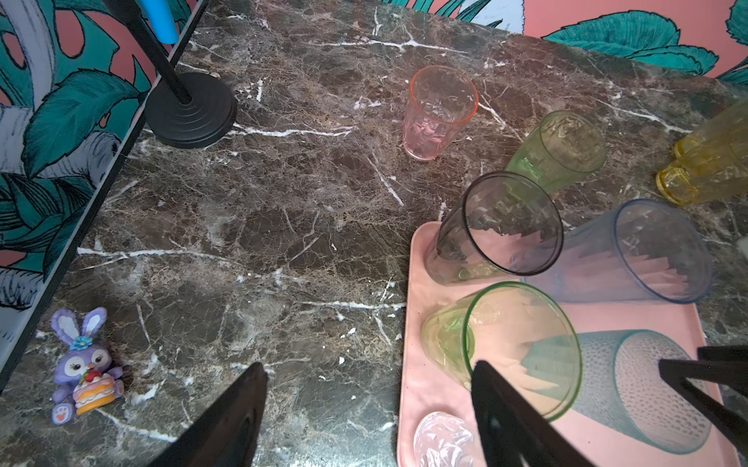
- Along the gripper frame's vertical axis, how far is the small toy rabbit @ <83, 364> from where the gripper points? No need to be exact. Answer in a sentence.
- Go 5 inches down.
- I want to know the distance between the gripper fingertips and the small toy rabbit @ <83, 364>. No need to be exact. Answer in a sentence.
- The gap is 12 inches.
